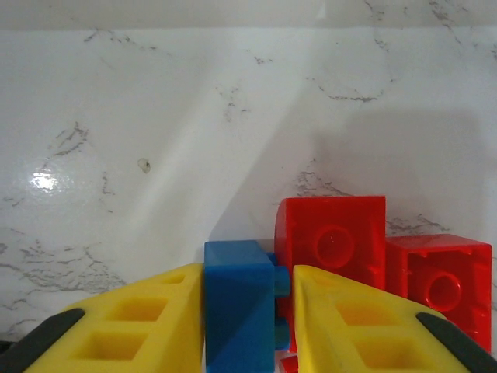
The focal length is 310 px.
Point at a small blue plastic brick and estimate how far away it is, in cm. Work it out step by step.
Position in the image: (236, 307)
Edge pixels: (204, 306), (275, 306)
Span in the image = 275 − 204 = 71 px
True span ≈ 1.9 cm
Distance = focal length × true span ÷ span in the image = 310 × 1.9 ÷ 71 = 8.3 cm
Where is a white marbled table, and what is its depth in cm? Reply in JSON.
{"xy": [155, 116], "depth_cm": 10.8}
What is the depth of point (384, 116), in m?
0.118
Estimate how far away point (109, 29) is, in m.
0.105
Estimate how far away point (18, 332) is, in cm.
10.5
